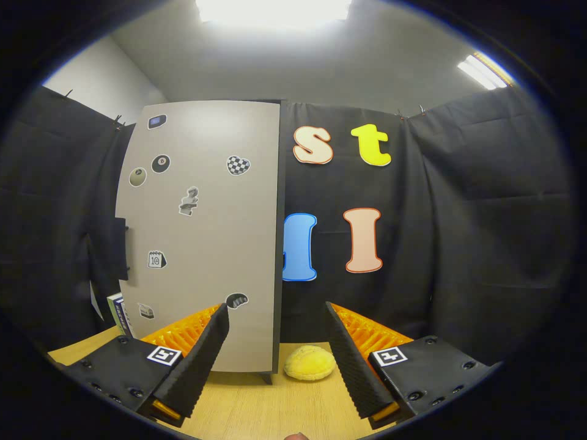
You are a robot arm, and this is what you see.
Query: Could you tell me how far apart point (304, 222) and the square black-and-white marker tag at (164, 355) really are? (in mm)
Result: roughly 786 mm
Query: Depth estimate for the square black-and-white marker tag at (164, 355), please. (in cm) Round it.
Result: roughly 5 cm
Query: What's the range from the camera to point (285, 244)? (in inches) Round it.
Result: roughly 32 in
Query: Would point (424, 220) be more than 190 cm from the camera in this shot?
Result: no
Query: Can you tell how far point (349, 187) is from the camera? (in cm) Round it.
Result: roughly 86 cm
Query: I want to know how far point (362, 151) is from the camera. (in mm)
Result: roughly 878 mm
